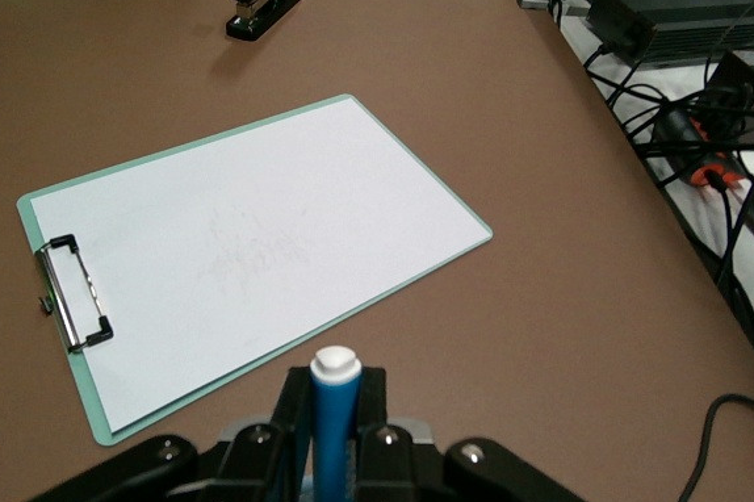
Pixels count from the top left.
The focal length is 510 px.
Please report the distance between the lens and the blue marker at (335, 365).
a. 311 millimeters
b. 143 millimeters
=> b.
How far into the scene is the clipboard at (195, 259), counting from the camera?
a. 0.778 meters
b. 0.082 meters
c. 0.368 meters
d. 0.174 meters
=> c.
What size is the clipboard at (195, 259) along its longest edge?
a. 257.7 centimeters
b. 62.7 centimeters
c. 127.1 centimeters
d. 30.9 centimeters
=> d.
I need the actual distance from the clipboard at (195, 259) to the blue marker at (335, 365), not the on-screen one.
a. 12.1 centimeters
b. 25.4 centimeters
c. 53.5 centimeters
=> b.
